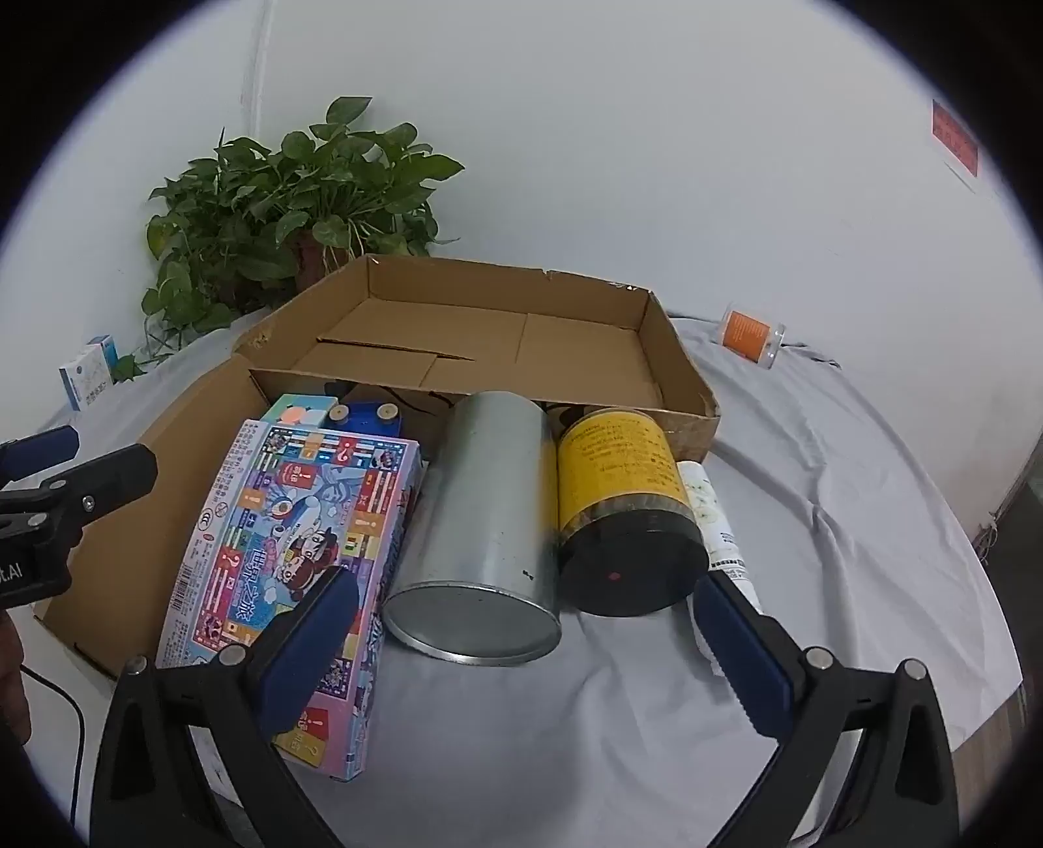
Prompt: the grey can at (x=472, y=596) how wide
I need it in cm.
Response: About 6.9 centimetres.

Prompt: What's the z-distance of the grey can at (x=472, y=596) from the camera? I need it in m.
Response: Depth: 0.144 metres.

